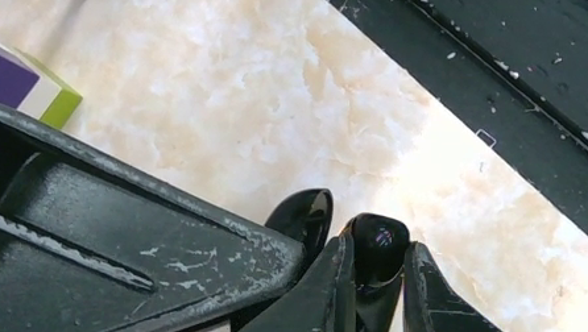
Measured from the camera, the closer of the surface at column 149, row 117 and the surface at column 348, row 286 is the surface at column 348, row 286.
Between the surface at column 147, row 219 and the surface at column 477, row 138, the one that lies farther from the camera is the surface at column 477, row 138.
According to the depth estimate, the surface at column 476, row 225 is 0.310m from the camera.
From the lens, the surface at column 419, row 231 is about 0.322m away.
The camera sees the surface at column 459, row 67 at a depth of 0.341m.
